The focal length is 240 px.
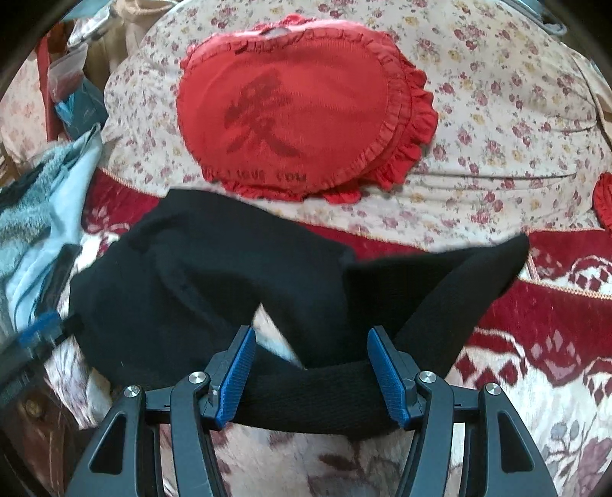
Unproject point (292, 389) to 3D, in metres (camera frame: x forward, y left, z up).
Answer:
(0.100, 0.007, -0.055)

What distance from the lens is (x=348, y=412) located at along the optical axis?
0.091 m

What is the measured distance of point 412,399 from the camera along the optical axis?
0.067 m

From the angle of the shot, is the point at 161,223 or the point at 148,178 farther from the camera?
the point at 148,178

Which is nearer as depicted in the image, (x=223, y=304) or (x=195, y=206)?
(x=223, y=304)

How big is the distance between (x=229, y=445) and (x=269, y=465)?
3.6 cm

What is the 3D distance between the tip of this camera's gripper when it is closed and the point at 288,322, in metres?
0.057

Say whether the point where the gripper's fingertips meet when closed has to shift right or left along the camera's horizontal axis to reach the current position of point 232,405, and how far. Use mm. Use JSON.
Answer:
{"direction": "left", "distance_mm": 29}

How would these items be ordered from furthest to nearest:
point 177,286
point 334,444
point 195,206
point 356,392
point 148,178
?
point 148,178 > point 195,206 > point 177,286 > point 334,444 > point 356,392

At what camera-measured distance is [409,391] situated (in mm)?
68

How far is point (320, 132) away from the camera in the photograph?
27.2cm

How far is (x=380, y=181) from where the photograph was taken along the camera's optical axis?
339mm

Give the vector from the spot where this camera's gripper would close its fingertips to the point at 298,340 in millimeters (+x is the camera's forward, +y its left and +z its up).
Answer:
(52, 8, -18)

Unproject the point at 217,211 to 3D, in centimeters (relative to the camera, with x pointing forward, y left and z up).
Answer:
(27.3, 11.3, 7.4)

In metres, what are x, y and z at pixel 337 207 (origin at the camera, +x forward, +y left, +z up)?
(0.356, -0.047, 0.099)

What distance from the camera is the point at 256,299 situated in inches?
7.65

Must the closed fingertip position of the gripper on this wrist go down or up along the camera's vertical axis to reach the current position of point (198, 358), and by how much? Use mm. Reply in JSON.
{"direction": "down", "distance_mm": 28}

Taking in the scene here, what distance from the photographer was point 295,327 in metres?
0.181

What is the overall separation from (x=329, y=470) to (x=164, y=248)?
0.852ft

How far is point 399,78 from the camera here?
0.698 feet

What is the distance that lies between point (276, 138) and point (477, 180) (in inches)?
13.35

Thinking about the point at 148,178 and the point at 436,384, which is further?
the point at 148,178

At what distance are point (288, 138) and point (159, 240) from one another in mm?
211

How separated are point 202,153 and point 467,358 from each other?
1.492ft

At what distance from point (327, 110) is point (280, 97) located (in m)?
0.064

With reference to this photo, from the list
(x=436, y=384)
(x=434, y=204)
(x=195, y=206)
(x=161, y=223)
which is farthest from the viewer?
(x=434, y=204)

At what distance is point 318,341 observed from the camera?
6.87 inches
